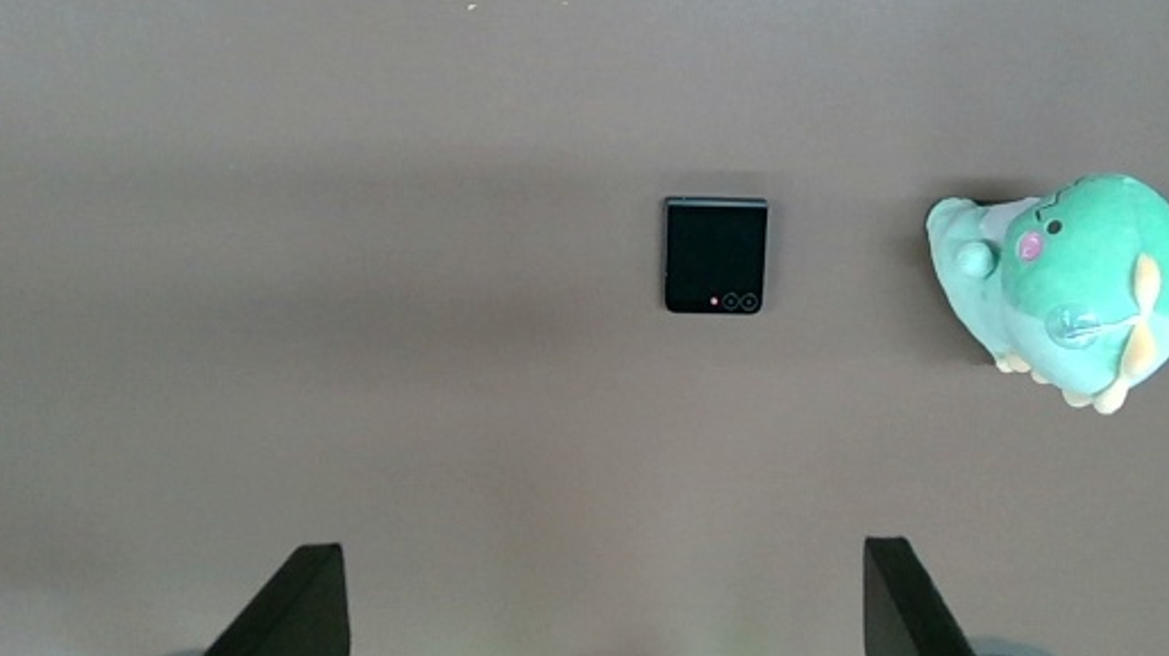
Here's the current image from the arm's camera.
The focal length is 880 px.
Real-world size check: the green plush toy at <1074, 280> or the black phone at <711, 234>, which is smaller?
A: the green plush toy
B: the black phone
B
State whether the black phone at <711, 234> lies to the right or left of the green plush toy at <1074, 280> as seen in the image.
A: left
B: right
A
